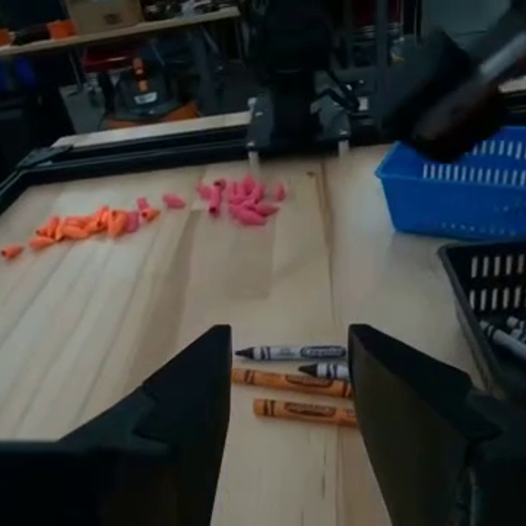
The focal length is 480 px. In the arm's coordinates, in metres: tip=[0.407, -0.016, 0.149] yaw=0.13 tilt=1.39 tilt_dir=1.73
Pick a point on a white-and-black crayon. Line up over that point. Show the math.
White-and-black crayon: pixel (504, 341)
Spot straight below the gripper: below the picture
Error right in the picture ~ 0.117 m
Error up in the picture ~ 0.132 m
Picture right, in the arm's axes = (cos(yaw), sin(yaw)) = (cos(0.13), sin(0.13)) = (0.992, 0.130)
Picture up, in the arm's axes = (-sin(yaw), cos(yaw)) = (-0.130, 0.992)
Move = error right * picture right + error up * picture up = 0.117 * (0.992, 0.130) + 0.132 * (-0.130, 0.992) = (0.099, 0.146) m
Goal = tip + move = (0.407, -0.016) + (0.099, 0.146) = (0.506, 0.130) m
Distance to move = sqrt(0.099**2 + 0.146**2) = 0.176 m
Lined up to begin with (within 0.02 m)? 0.176 >= 0.02, so no
